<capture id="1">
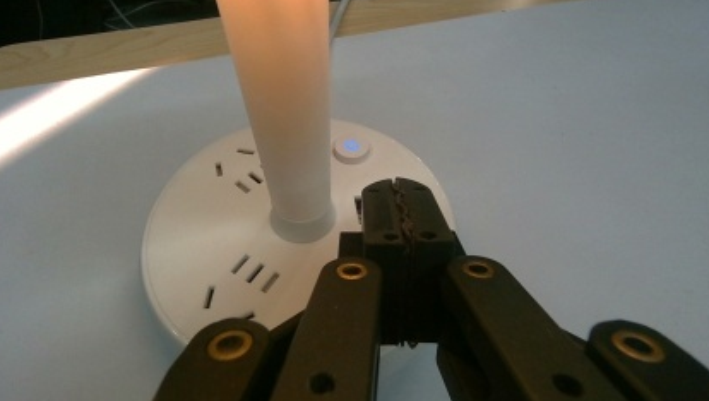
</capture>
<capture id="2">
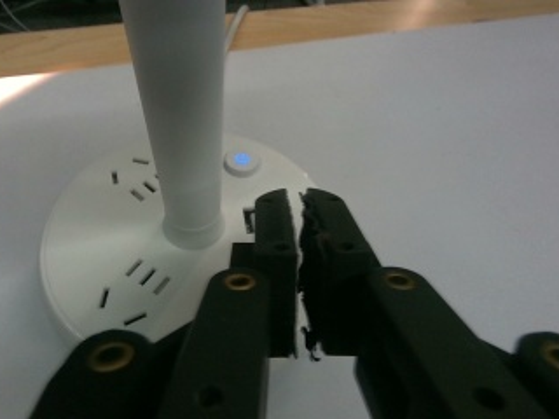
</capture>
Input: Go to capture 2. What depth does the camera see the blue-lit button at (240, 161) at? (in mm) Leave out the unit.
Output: 173
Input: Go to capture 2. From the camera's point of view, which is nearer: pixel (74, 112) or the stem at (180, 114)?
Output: stem at (180, 114)
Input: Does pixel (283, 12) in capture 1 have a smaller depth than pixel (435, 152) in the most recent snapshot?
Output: yes
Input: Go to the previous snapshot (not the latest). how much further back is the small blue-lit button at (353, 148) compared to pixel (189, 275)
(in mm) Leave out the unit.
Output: 37
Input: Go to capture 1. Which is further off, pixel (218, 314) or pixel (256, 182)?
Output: pixel (256, 182)
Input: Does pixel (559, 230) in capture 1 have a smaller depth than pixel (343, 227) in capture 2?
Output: no
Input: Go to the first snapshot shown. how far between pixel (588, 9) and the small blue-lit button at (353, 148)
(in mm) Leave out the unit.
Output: 296
